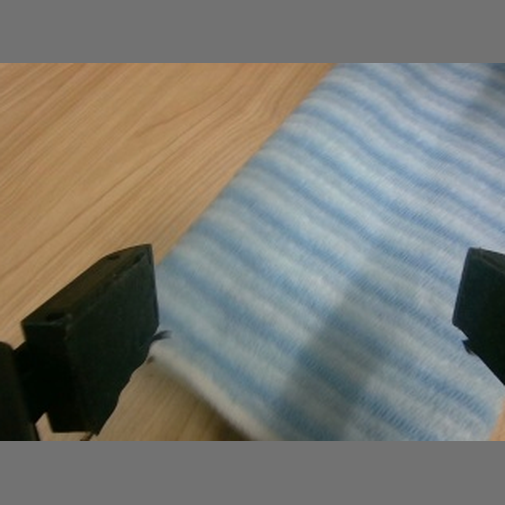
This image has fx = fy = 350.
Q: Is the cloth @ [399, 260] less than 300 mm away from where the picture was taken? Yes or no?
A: yes
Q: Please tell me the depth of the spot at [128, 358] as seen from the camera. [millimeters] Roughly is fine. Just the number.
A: 83
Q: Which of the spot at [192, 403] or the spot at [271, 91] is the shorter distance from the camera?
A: spot at [192, 403]
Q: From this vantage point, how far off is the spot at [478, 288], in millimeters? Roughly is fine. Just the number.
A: 83
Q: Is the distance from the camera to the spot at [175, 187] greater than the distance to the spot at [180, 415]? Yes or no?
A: yes
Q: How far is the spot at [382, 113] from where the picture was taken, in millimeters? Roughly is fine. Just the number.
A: 176
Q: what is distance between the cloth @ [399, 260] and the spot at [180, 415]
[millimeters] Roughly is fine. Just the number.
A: 112
